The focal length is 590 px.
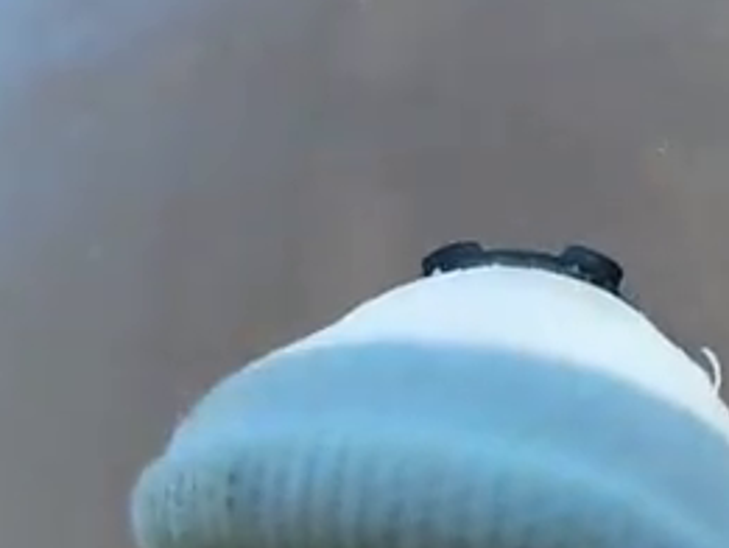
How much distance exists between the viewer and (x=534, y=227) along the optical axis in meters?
0.14

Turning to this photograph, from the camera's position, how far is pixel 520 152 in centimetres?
15.1

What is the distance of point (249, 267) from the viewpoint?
16.8cm

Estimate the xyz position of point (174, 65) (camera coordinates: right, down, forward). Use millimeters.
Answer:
(-74, -76, 202)

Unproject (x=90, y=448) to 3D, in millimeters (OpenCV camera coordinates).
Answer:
(-93, 52, 174)

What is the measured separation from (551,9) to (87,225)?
16.8 centimetres

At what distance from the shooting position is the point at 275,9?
0.19 meters

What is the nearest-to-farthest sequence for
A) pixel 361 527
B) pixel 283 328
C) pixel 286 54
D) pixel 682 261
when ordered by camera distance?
pixel 361 527
pixel 682 261
pixel 283 328
pixel 286 54

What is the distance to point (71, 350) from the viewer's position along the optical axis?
185mm

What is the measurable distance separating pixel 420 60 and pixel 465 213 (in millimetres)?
53

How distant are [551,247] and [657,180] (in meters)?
0.03

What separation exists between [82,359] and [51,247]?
47mm

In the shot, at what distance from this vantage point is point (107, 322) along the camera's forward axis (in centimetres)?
18.2

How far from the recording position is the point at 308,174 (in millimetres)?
170

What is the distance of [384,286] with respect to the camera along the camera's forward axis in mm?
153

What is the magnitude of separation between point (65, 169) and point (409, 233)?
0.477ft

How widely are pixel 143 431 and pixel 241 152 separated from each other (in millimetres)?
88

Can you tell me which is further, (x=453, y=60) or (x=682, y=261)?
(x=453, y=60)

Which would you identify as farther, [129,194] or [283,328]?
[129,194]

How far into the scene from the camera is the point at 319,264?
16.1cm

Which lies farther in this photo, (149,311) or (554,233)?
(149,311)

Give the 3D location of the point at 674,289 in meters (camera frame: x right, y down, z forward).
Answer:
(0.075, 0.003, 0.130)

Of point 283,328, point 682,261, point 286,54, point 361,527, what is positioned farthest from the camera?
point 286,54
